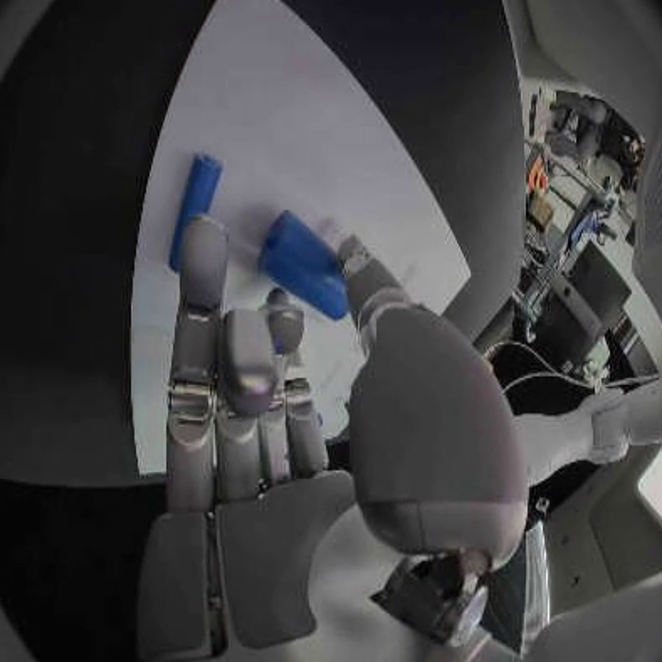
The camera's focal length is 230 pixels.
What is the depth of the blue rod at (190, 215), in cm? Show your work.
True size ≈ 4.8 cm
Edges: (173, 269), (210, 156)
Size in the image = √((210 − 173)² + (269 − 156)²) = 119 px
Depth = focal length × true size ÷ size in the image = 230 × 4.8 ÷ 119 = 9.3 cm
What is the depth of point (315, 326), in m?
0.206
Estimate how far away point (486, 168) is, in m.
0.181
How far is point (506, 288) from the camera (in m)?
0.499
